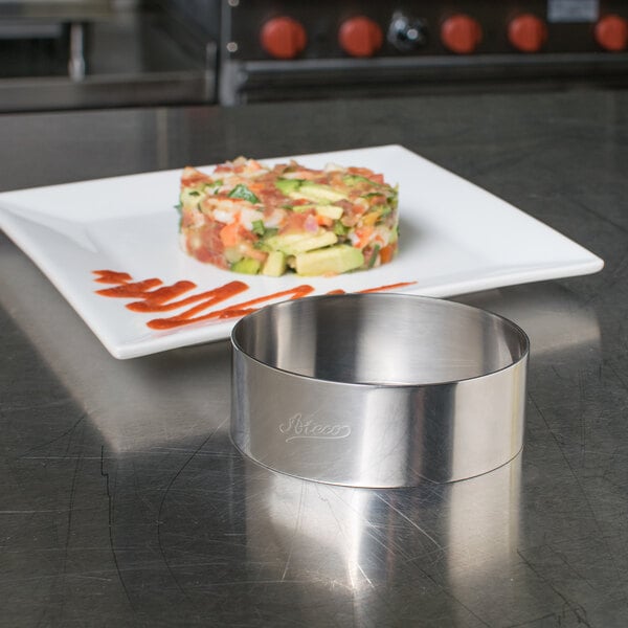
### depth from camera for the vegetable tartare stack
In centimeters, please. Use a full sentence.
Looking through the camera, the vegetable tartare stack is about 108.4 centimeters away.

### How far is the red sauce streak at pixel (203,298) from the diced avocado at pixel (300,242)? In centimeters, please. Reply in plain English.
Straight-line distance, the red sauce streak at pixel (203,298) to the diced avocado at pixel (300,242): 7.7 centimeters.

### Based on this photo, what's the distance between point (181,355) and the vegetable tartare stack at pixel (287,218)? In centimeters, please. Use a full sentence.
Between point (181,355) and the vegetable tartare stack at pixel (287,218), the distance is 16.6 centimeters.

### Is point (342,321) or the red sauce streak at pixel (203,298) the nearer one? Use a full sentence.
Comparing point (342,321) and the red sauce streak at pixel (203,298), the smaller distance from the camera belongs to point (342,321).

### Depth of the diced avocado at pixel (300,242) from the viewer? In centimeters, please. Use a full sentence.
The scene depth at the diced avocado at pixel (300,242) is 107.4 centimeters.

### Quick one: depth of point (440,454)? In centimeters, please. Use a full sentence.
From the look of it, point (440,454) is 80.5 centimeters from the camera.

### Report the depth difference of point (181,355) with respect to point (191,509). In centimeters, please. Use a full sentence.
The distance from the camera to point (181,355) exceeds that to point (191,509) by 14.4 centimeters.

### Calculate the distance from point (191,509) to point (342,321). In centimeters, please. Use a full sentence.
The estimated distance from point (342,321) to point (191,509) is 13.4 centimeters.

